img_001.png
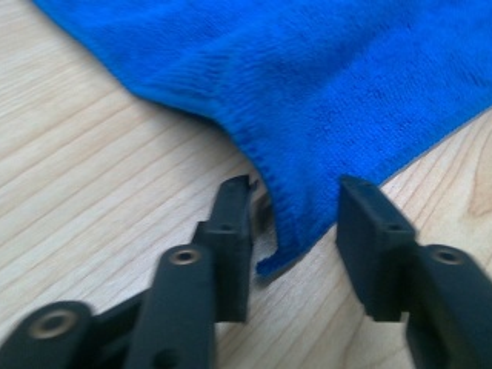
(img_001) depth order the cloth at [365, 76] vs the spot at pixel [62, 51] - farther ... the spot at pixel [62, 51]
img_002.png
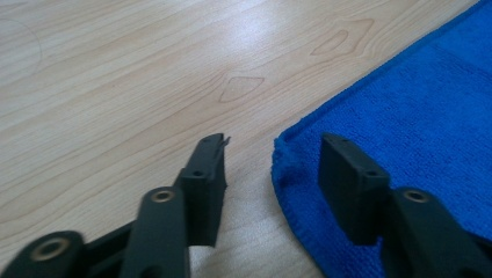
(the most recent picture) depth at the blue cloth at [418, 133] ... 5.1 inches
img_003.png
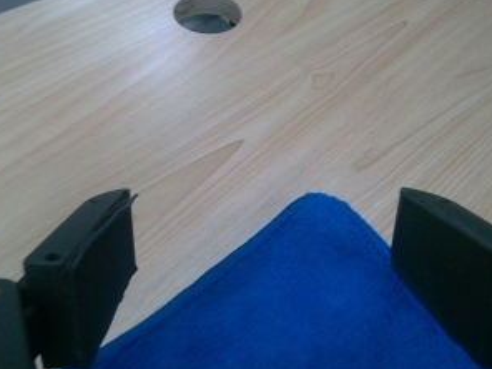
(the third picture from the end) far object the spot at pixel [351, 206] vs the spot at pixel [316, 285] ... the spot at pixel [316, 285]
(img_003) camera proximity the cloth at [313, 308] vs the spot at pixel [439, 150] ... the cloth at [313, 308]
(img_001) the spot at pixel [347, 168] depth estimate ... 4.1 inches
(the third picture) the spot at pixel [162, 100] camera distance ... 8.3 inches
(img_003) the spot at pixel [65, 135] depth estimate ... 7.5 inches
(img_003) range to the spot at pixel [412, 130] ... 8.6 inches
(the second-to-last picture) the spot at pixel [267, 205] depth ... 4.5 inches
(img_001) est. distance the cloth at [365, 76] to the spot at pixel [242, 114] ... 2.3 inches
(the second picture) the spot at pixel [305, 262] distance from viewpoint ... 3.9 inches
